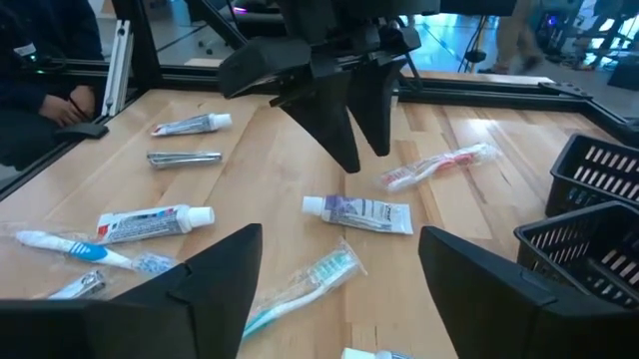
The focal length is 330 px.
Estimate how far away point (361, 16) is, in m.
0.212
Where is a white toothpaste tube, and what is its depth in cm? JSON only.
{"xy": [362, 213], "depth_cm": 29.1}
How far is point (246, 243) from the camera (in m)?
0.089
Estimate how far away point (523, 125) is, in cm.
48.5
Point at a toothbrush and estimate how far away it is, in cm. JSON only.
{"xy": [335, 267], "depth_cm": 24.2}
